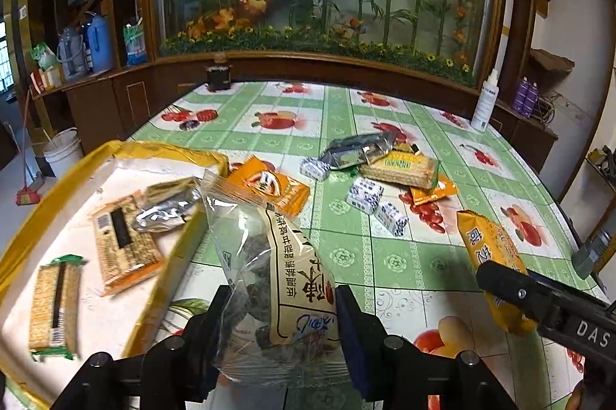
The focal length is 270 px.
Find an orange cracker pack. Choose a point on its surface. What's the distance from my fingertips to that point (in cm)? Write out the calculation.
Where the fingertips would meet: pixel (282, 292), depth ≈ 13.1 cm
Orange cracker pack: pixel (280, 189), depth ≈ 27.1 cm
Ahead = object depth - fingertip depth = 27.1 - 13.1 = 14.0 cm
Right of the fingertips ≈ -0.2 cm
Down from the fingertips ≈ -6.8 cm
Straight-line distance = √(ahead² + right² + down²) = √(14.0² + (-0.2)² + (-6.8)²) = 15.6 cm
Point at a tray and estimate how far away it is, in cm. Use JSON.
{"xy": [122, 324], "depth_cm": 17.3}
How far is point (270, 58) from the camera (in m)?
1.09
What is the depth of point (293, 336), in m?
0.09
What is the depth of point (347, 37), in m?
1.04
